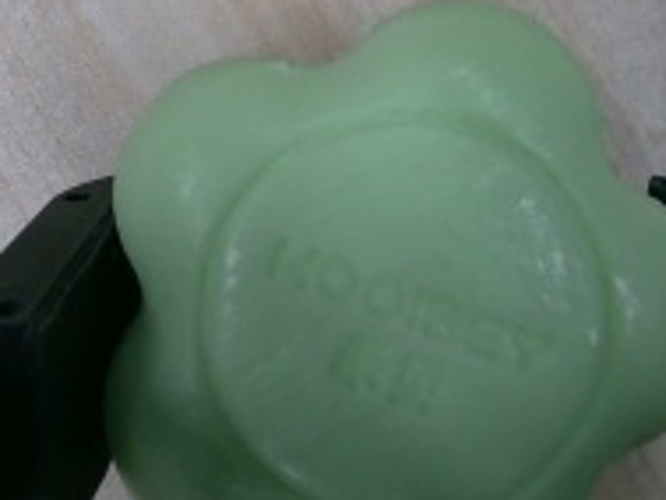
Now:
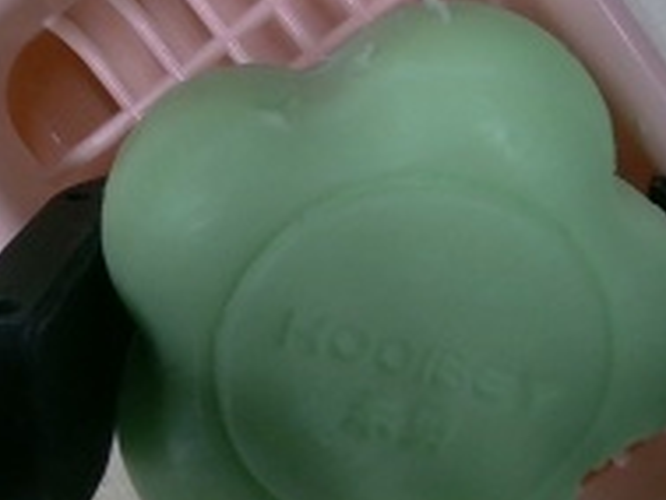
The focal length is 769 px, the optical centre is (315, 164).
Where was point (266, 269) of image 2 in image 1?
moved
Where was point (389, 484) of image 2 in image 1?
moved
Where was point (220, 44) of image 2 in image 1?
out of view
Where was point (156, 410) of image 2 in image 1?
on the gripper
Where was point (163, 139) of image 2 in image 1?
moved
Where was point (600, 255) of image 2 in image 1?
moved
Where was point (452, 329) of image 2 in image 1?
moved
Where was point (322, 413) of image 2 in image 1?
moved
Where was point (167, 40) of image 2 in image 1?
out of view
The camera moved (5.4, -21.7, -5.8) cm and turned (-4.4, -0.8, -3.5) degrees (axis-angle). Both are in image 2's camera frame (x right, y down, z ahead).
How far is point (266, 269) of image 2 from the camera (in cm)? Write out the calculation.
Same point in image 1: it moved, so can't triangulate
Depth ≈ 6.6 cm
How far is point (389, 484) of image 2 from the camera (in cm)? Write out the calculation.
Same point in image 1: it moved, so can't triangulate
Depth ≈ 6.9 cm
